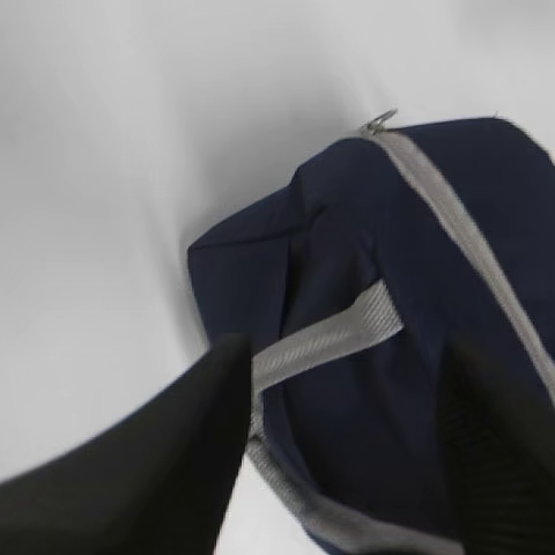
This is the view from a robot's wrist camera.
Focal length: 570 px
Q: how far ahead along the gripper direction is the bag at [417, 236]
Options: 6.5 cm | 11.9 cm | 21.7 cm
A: 11.9 cm
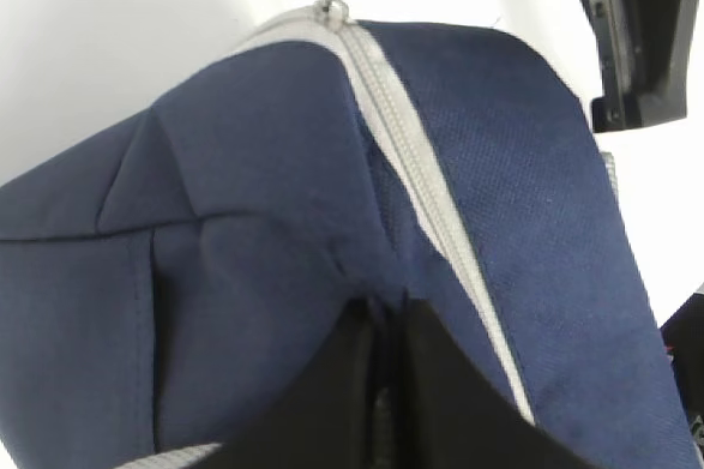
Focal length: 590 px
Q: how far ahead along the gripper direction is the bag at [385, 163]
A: 1.7 cm
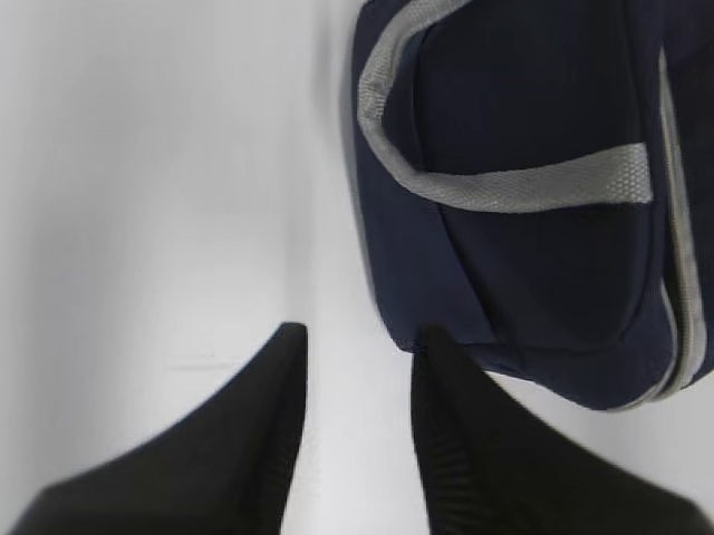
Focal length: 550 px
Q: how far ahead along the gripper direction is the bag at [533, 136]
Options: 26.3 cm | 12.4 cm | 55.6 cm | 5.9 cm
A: 12.4 cm
